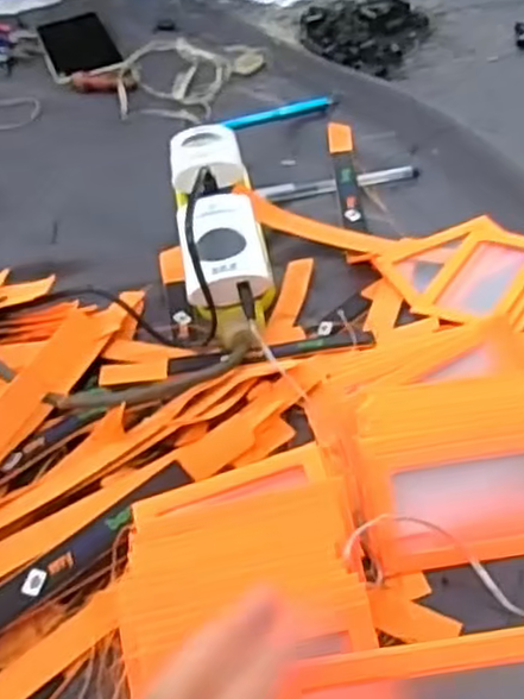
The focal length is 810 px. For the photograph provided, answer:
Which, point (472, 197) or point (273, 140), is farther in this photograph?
point (273, 140)

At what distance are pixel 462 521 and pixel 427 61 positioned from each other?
572mm

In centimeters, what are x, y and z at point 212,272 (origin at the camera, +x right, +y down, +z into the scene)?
(-2.9, -4.8, 53.5)

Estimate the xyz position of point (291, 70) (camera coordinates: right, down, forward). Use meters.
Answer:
(0.035, -0.282, 0.850)

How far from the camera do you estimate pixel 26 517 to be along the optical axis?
459mm

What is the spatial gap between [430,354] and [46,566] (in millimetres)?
240

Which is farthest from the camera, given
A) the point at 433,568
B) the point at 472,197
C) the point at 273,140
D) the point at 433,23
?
the point at 433,23

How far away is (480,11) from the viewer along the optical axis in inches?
35.01

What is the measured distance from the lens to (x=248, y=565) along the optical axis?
390 mm

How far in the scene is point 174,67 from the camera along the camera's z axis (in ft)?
2.906

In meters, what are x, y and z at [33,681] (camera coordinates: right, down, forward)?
(-0.108, 0.161, 0.401)

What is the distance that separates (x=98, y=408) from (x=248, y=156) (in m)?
0.334

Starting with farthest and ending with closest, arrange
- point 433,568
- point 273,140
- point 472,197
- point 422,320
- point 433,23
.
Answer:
point 433,23
point 273,140
point 472,197
point 422,320
point 433,568

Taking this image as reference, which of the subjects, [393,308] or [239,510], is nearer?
[239,510]

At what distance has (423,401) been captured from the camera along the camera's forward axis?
445 mm

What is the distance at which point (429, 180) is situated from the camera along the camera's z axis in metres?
0.686

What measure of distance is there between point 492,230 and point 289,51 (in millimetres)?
376

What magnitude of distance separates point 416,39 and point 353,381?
1.742ft

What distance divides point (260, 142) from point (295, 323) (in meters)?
0.256

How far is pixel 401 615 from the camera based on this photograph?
0.385m

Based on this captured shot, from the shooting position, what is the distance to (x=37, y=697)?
1.298 feet

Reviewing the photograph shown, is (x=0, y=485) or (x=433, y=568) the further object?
(x=0, y=485)

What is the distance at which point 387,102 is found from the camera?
76.7 centimetres
